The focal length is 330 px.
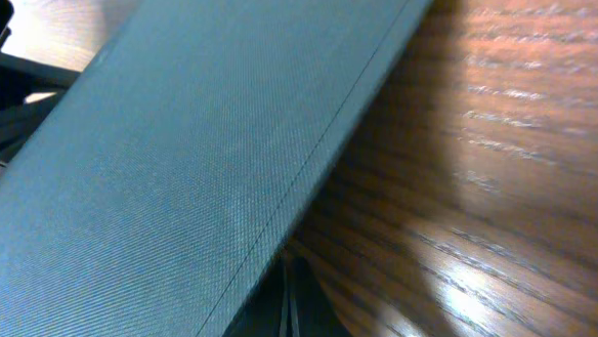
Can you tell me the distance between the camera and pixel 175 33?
15.5 cm

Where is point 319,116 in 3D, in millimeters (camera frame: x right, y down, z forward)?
(5, -14, 87)

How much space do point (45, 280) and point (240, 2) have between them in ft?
0.414

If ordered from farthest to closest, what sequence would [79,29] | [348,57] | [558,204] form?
[79,29]
[348,57]
[558,204]

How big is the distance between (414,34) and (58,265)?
13.6 centimetres

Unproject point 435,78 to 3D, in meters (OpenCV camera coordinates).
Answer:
(0.036, -0.024, 0.088)

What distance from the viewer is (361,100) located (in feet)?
0.272

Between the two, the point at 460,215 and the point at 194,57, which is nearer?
the point at 460,215

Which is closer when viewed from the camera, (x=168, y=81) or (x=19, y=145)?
(x=168, y=81)

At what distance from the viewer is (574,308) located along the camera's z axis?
0.069 m

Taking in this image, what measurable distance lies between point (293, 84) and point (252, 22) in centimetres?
4.3

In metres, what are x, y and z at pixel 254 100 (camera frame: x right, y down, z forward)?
(-0.014, -0.021, 0.102)

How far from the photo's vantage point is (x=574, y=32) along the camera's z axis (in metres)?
0.070

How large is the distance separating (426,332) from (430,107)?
0.059 metres

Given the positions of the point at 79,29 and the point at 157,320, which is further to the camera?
the point at 79,29

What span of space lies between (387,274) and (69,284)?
0.100 meters

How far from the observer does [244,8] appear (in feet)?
0.427

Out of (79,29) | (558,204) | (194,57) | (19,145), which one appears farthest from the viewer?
(79,29)

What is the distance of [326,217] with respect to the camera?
0.111m

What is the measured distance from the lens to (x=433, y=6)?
89 mm

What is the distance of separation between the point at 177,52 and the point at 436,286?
134 mm

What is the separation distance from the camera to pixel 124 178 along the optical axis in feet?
0.394

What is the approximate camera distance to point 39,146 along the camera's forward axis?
177 millimetres
